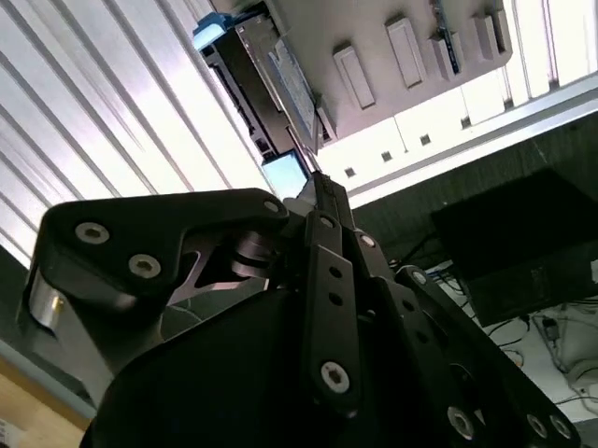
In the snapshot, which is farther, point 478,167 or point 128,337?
point 478,167

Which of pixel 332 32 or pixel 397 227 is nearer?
pixel 332 32

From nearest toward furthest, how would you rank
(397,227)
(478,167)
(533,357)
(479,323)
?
(479,323) → (478,167) → (397,227) → (533,357)

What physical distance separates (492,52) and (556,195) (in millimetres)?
1013

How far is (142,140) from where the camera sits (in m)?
0.364

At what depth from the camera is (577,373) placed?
1.507m

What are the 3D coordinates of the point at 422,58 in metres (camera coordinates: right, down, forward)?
(0.104, -0.136, 0.305)

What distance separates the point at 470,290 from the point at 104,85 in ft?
3.344

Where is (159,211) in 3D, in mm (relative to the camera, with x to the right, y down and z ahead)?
(-33, -2, 89)

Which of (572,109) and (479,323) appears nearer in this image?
(572,109)

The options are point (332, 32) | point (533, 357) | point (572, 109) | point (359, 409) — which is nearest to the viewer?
point (359, 409)

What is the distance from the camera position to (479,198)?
4.109ft

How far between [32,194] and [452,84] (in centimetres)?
44.0

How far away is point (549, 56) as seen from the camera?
31.0 cm

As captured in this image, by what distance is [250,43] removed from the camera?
18.4cm

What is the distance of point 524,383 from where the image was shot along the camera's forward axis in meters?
0.090

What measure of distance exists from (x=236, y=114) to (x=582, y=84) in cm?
30.9

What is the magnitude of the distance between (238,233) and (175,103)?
11.11 inches

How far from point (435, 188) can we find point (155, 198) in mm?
1255

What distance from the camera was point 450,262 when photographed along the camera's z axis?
113.7cm

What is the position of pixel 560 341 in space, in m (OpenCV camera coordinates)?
(1.015, 0.463, 1.415)

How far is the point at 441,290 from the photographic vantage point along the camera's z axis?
0.384 feet

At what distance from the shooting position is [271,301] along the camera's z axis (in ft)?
0.277
